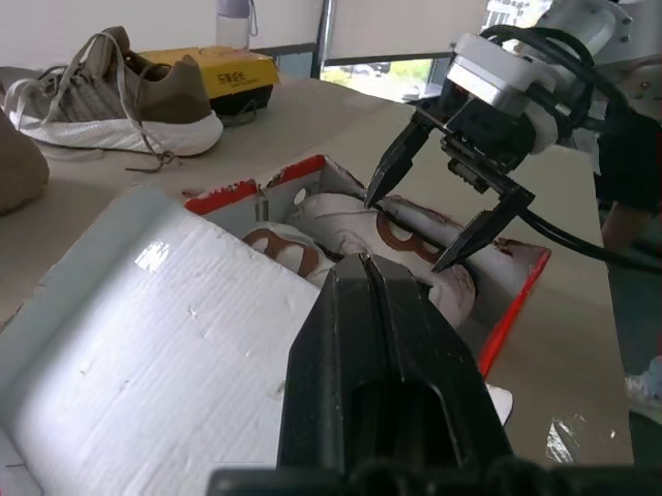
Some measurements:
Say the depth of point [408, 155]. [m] The depth is 0.291 m.
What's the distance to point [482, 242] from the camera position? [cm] Maybe 25.7 cm.
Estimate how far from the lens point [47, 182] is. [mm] Looks like 357 mm.
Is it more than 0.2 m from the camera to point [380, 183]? yes
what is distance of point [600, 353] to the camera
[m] Maybe 0.303 m.
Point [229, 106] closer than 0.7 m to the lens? yes
